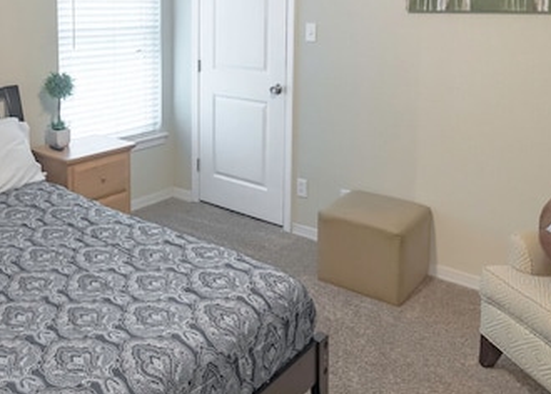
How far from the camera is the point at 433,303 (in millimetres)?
3631

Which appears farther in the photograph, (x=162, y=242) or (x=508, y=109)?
(x=508, y=109)

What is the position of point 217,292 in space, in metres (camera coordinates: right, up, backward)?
(-0.19, -0.31, -2.20)

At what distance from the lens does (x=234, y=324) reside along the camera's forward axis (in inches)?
81.2

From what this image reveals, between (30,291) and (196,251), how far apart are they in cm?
64

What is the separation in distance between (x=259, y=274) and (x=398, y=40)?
79.7 inches

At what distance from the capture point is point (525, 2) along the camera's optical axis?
3.38m

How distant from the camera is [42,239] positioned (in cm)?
264

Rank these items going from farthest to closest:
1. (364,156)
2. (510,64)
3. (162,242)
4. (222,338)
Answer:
(364,156) > (510,64) > (162,242) > (222,338)

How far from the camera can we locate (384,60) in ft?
12.9

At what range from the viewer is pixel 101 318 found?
2.01 metres

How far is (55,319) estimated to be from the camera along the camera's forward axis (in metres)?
1.99

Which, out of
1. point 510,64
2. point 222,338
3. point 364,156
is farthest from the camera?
point 364,156

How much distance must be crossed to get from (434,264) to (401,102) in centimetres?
95

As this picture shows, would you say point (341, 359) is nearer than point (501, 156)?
Yes

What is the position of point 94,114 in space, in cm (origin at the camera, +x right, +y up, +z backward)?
(-123, 56, -446)

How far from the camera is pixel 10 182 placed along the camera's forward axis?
3245 mm

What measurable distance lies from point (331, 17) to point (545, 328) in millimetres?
2294

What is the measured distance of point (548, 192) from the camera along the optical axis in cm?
351

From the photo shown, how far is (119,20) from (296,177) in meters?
1.61

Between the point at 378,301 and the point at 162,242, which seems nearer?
the point at 162,242

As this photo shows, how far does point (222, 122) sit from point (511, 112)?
200cm

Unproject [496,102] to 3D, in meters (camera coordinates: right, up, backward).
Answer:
(1.11, 0.48, -3.58)
